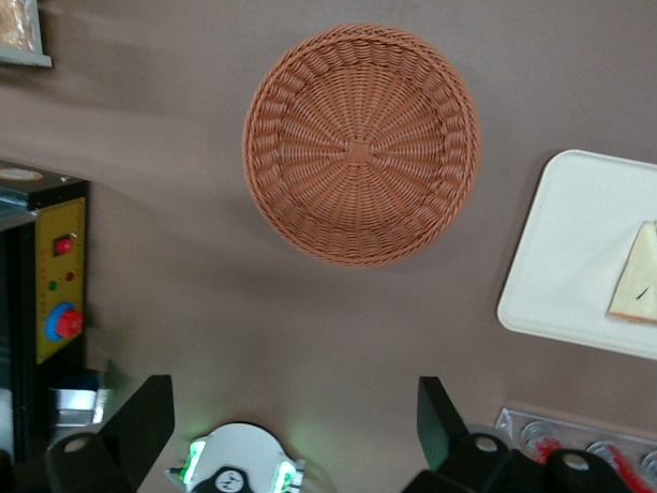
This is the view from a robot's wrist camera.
Need depth of the point at column 409, row 166 from the camera. Measure in millimeters.
556 millimetres.
Need depth of the point at column 297, row 205 from the camera. Measure in millimeters.
580 millimetres.
Need depth of the point at column 25, row 219 from the camera. Measure in millimeters.
500 millimetres.
Need depth of the point at column 403, row 199 from the camera. Measure in millimeters.
570 millimetres.
Need depth of the point at column 492, row 214 from the camera. Measure in millimeters.
577 millimetres.
Need depth of the point at column 135, row 286 from the camera. Measure in millimeters.
663 millimetres.
